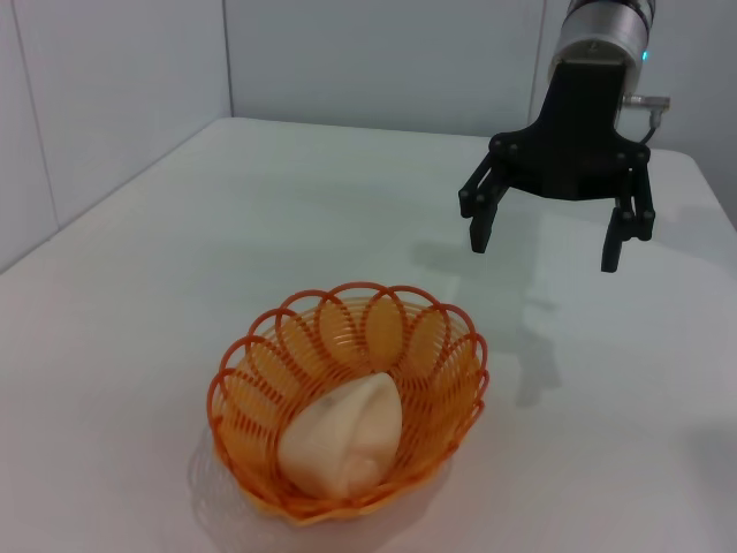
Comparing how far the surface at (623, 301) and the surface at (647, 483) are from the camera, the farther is the surface at (623, 301).
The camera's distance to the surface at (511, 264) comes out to five hundred thirty-two millimetres.
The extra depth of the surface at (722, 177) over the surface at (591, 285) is two hundred eighty-two millimetres.
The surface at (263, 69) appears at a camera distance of eight hundred twenty-one millimetres.
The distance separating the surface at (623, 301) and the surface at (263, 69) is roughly five hundred fourteen millimetres.
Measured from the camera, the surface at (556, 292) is four hundred ninety-eight millimetres away.
